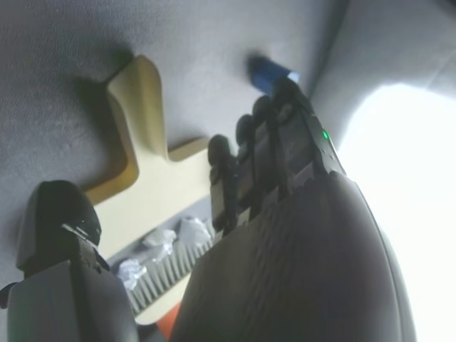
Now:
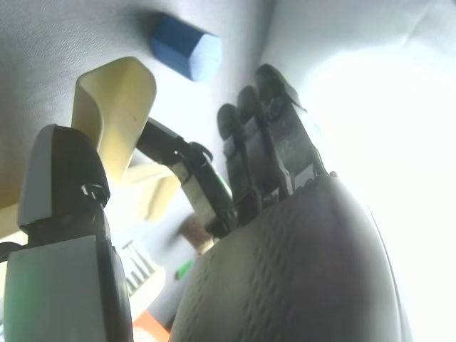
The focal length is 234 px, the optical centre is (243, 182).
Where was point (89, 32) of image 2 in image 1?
[224, 70]
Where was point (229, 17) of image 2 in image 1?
[299, 56]
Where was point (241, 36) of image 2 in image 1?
[306, 68]
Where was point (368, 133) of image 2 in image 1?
[404, 146]
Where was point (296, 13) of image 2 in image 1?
[349, 51]
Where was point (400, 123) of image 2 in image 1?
[432, 139]
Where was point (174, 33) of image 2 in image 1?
[270, 71]
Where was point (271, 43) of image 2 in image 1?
[326, 72]
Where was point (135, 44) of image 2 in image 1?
[244, 77]
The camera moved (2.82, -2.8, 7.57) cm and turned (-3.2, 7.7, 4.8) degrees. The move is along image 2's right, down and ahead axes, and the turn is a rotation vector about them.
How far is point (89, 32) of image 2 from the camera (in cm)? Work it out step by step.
Same point in image 1: (224, 70)
Lens distortion: small
With the camera's turn undone = (224, 70) rotated by (3.2, -7.7, -4.8) degrees = (180, 54)
Shift in x = 180 - 89 = 91 px
Pixels from centre = 180 - 243 = -63 px
Depth = (focal length * move right - pixels from centre * move ahead) / shift = (234 * 2.82 - (-63) * 7.57) / 91 = (659.88 - (-476.91)) / 91 = 1136.79 / 91 = 12.5 cm
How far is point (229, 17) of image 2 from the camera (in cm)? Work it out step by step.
Same point in image 1: (299, 56)
Lens distortion: small
With the camera's turn undone = (299, 56) rotated by (3.2, -7.7, -4.8) degrees = (257, 38)
Shift in x = 257 - 229 = 28 px
Pixels from centre = 257 - 243 = 14 px
Depth = (focal length * move right - pixels from centre * move ahead) / shift = (234 * 2.82 - 14 * 7.57) / 28 = (659.88 - 105.98) / 28 = 553.9 / 28 = 19.8 cm
